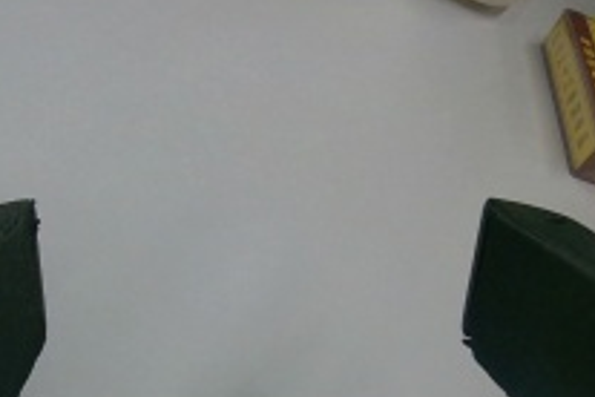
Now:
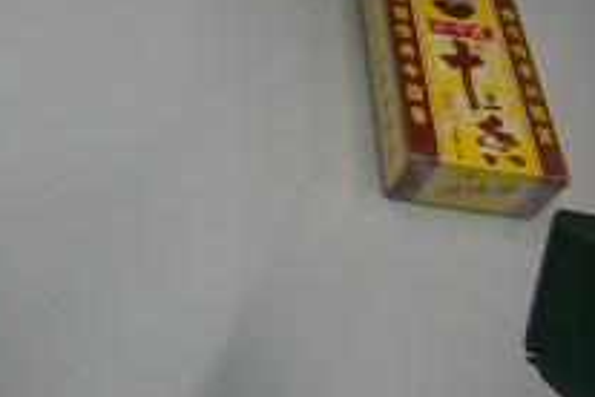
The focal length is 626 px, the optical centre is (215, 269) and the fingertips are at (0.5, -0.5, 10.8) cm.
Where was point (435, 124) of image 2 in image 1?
out of view
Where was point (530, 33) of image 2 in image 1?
out of view
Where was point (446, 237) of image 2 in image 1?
out of view
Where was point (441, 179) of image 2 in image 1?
out of view
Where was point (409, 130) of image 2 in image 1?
out of view
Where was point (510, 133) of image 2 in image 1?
out of view
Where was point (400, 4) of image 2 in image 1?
[588, 47]
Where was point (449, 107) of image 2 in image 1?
out of view
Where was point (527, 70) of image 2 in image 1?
out of view
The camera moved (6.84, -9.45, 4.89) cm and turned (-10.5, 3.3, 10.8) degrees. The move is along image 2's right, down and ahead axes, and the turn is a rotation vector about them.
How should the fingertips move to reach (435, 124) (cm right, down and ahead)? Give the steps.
In image 1: out of view, so can't triangulate
Depth ≈ 21.4 cm
Right of the camera = (x - centre x) * depth / focal length = (435 - 215) * 21.4 / 626 = 7.5 cm
Down from the camera = (y - centre y) * depth / focal length = (124 - 269) * 21.4 / 626 = -5.0 cm
Offset = (right, down, depth) - fingertips = (7.5, -5.0, 21.4) - (0.5, -0.5, 10.8) = (7.0, -4.5, 10.6) cm
Would the fingertips close on that exact spot? no
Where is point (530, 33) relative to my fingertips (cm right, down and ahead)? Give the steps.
In image 1: out of view, so can't triangulate
Depth ≈ 29.3 cm
Right of the camera ≈ 14.9 cm
Down from the camera ≈ -11.1 cm
Offset = (right, down, depth) - fingertips = (14.9, -11.1, 29.3) - (0.5, -0.5, 10.8) = (14.4, -10.6, 18.5) cm
Would the fingertips close on that exact spot? no
